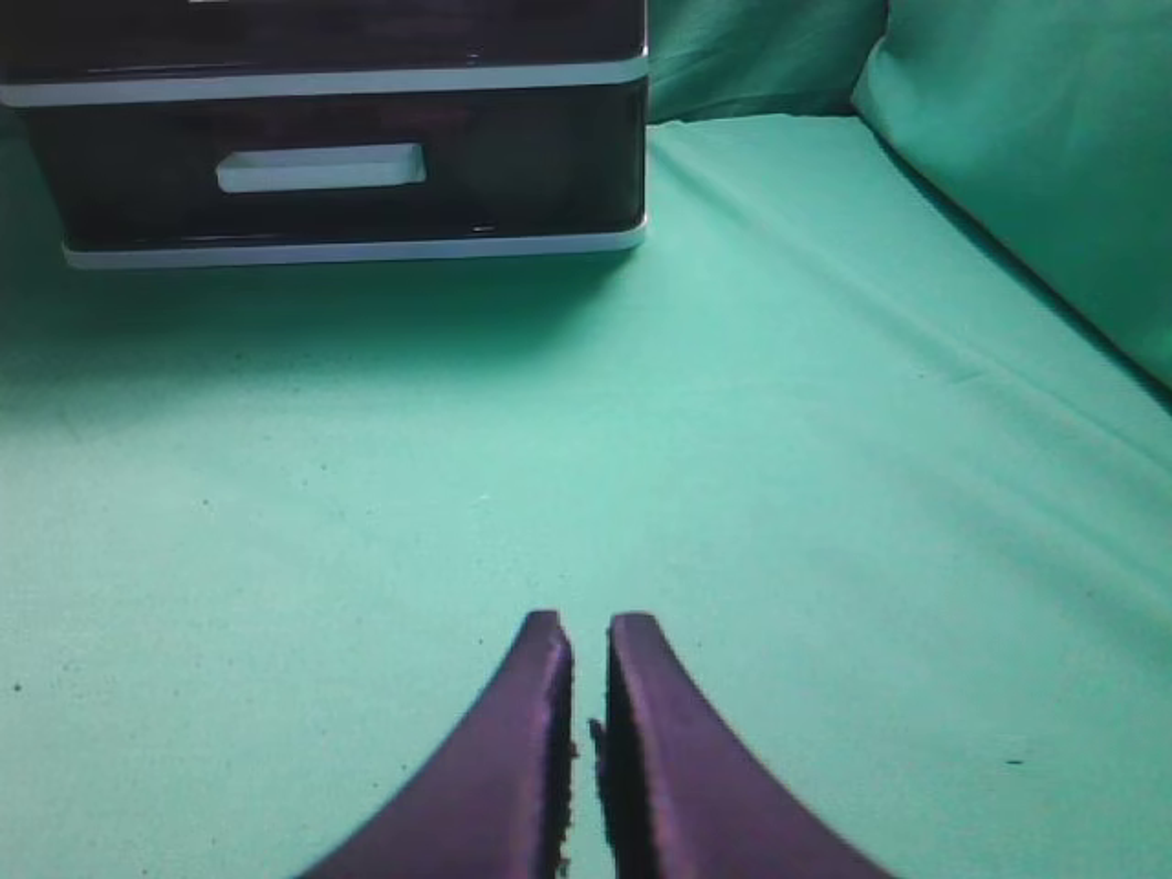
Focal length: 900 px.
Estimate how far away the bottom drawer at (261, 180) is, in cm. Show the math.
Actual size ≈ 31.3 cm
Edge pixels: (51, 190), (642, 164)
Apparent size = sqrt((642 - 51)^2 + (190 - 164)^2) = 592 px
Distance = focal length * actual size / apparent size = 900 * 31.3 / 592 = 47.6 cm
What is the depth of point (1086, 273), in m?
0.40
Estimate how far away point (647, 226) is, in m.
0.51
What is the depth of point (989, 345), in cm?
39.8
